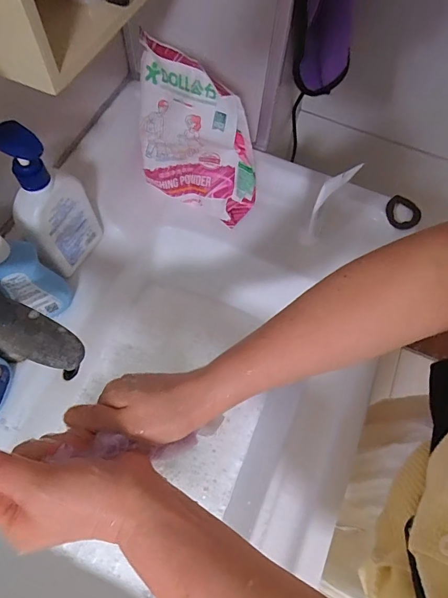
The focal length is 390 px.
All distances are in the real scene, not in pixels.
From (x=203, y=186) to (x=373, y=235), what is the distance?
0.830ft

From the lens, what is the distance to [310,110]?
774 mm

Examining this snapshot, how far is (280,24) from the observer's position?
448 mm

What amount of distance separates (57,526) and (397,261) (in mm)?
291

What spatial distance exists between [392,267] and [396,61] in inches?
20.83

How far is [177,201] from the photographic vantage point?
0.573 meters

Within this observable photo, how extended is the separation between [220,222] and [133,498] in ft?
1.331

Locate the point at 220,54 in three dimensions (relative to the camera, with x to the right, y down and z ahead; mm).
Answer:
(-4, -312, 502)

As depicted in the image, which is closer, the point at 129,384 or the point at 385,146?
the point at 129,384

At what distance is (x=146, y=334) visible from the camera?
1.912 ft

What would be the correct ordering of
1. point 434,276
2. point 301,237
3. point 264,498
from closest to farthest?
point 434,276, point 264,498, point 301,237

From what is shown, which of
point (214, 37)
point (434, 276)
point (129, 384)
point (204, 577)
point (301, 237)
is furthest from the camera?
point (301, 237)

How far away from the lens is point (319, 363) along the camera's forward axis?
31.1 centimetres

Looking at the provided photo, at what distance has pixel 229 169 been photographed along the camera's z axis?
53.6 cm

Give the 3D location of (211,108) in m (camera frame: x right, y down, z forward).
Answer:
(-0.014, -0.212, 0.438)

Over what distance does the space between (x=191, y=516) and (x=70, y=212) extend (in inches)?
14.02

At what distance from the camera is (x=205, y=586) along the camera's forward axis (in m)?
0.234

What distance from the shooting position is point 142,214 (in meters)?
0.558

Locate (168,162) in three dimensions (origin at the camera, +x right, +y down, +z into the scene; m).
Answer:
(-0.075, -0.183, 0.527)

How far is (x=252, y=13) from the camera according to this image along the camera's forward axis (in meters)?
0.445

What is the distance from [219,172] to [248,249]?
0.115 meters

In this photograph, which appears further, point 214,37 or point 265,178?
point 265,178
